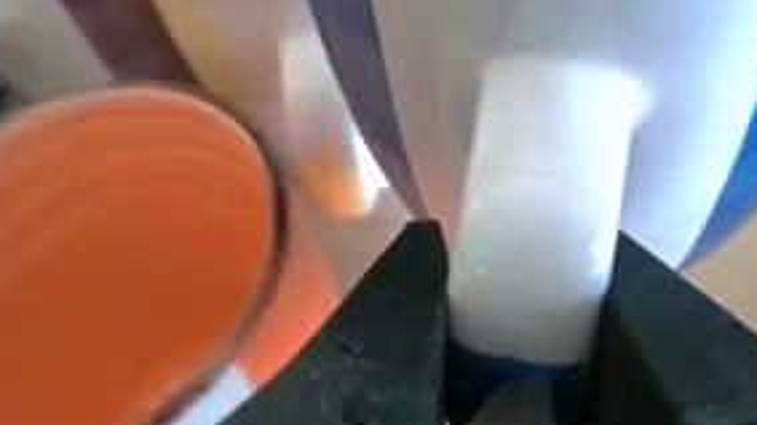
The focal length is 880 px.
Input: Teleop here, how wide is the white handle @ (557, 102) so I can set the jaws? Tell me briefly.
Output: About 16 millimetres, judging by the image.
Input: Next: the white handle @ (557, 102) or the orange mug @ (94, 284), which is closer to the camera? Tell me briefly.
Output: Going with the white handle.
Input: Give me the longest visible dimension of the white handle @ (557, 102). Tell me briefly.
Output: Around 31 millimetres long.
